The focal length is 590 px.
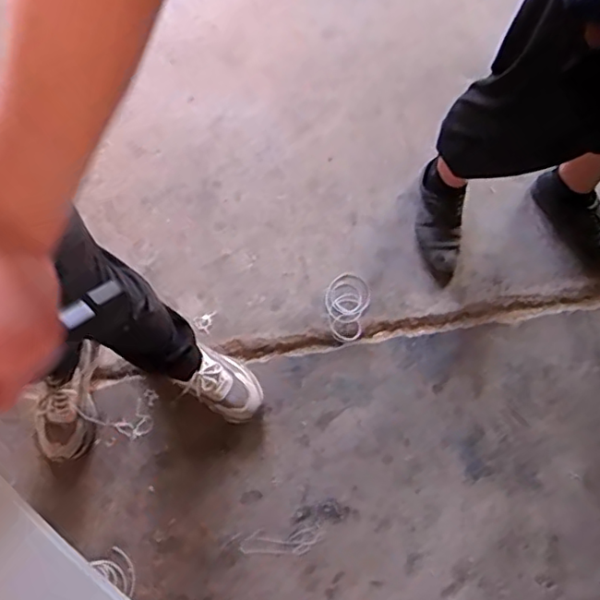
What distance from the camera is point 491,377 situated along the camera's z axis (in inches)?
51.59

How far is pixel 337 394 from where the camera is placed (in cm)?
130.3

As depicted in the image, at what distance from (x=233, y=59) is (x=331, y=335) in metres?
0.76

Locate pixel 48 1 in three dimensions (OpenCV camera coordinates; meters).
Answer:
(-0.145, -0.172, 0.337)

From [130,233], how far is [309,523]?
29.26 inches

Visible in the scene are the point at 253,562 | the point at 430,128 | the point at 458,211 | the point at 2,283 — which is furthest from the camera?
the point at 430,128

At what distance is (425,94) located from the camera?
1479 millimetres

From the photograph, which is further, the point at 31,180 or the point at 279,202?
the point at 279,202

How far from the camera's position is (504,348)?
1317 millimetres

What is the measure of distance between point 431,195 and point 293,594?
2.969ft

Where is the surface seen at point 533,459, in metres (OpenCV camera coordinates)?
(0.502, 0.343, 1.262)

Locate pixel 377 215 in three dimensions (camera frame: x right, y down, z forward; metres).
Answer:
(0.185, -0.203, 1.405)

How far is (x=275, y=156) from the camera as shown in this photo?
1.41 meters

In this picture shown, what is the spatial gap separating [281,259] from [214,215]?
0.19 metres

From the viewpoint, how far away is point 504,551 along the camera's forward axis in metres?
1.23

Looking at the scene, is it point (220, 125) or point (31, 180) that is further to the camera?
point (220, 125)

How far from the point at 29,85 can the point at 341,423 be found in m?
1.05

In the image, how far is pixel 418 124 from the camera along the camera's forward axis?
1460 millimetres

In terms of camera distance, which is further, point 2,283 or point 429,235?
point 429,235

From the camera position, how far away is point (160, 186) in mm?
1368

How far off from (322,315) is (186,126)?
571 mm

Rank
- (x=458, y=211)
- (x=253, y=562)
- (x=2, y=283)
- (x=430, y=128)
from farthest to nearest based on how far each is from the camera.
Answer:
(x=430, y=128), (x=458, y=211), (x=253, y=562), (x=2, y=283)

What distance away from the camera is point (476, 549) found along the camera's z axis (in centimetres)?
122.8
